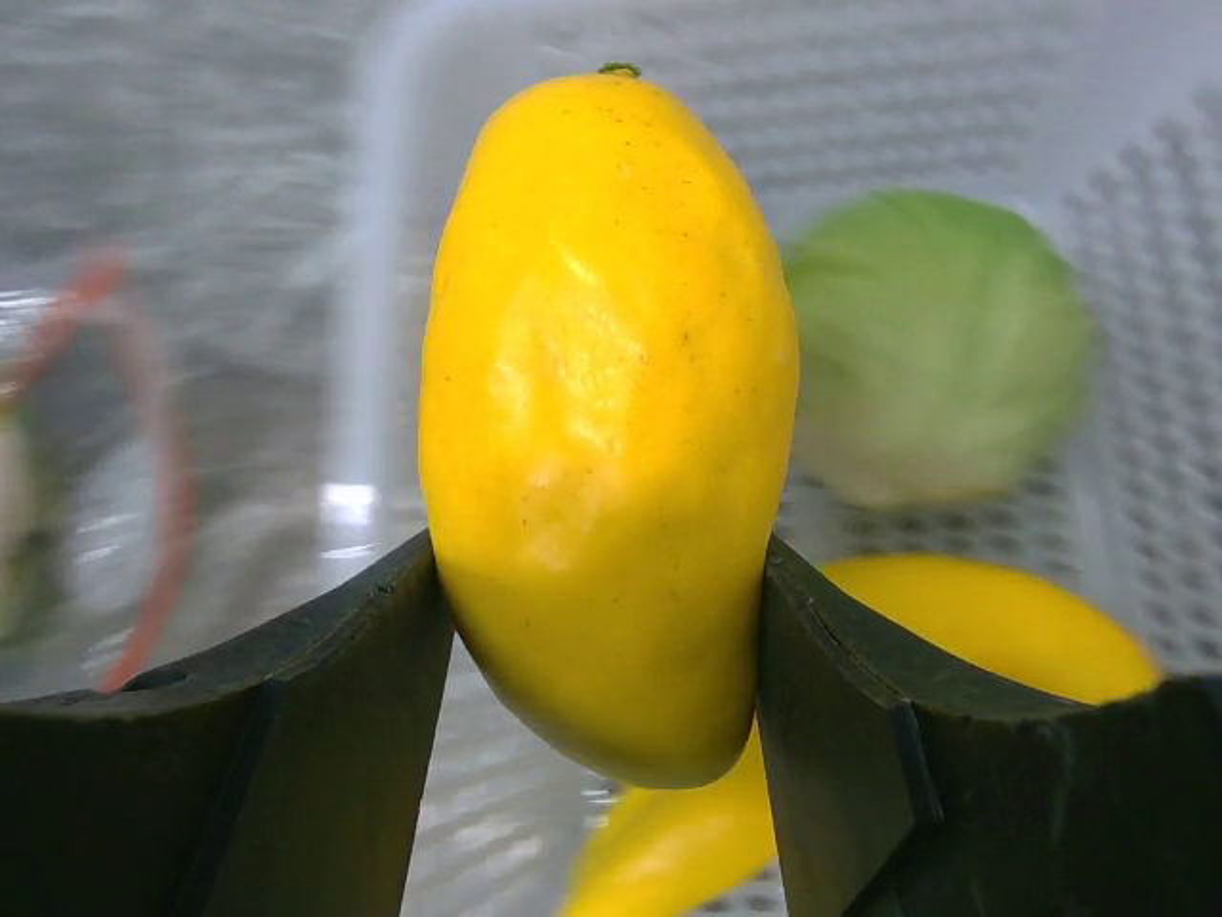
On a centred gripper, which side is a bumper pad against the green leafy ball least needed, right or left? left
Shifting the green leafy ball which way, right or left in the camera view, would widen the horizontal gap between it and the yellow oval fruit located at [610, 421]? right
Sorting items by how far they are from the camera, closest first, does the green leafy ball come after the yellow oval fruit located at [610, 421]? yes
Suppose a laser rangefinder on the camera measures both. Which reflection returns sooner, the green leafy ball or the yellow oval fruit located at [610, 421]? the yellow oval fruit
